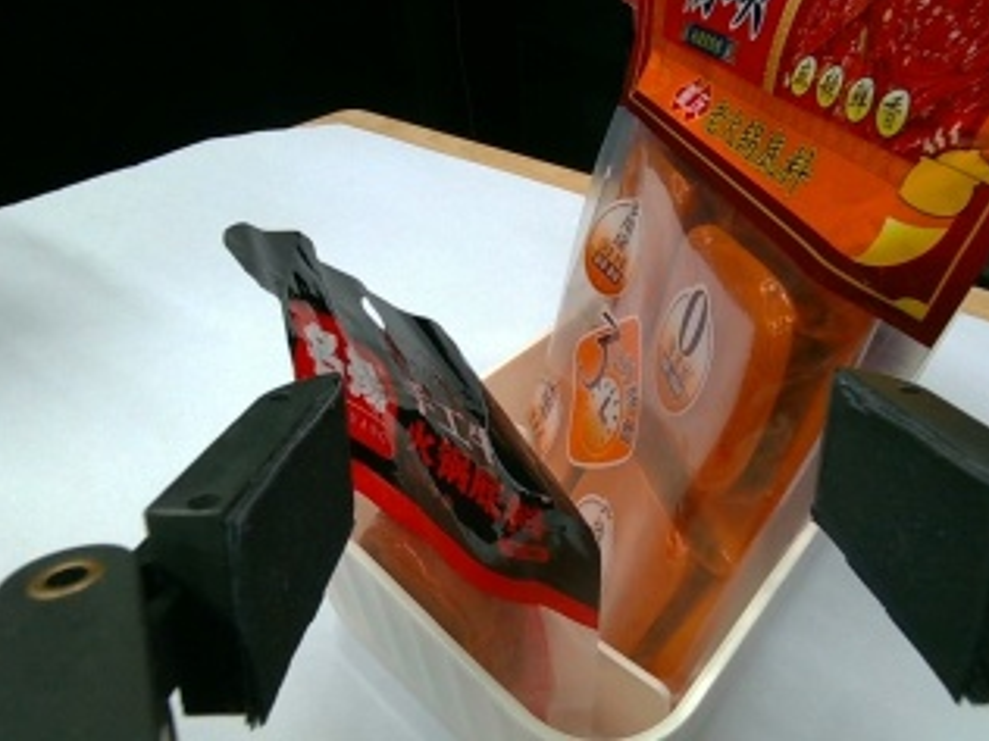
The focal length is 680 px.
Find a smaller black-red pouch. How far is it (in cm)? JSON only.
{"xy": [436, 445], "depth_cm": 14.2}
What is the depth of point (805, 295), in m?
0.15
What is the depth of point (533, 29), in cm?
158.1
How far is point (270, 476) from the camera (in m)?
0.07
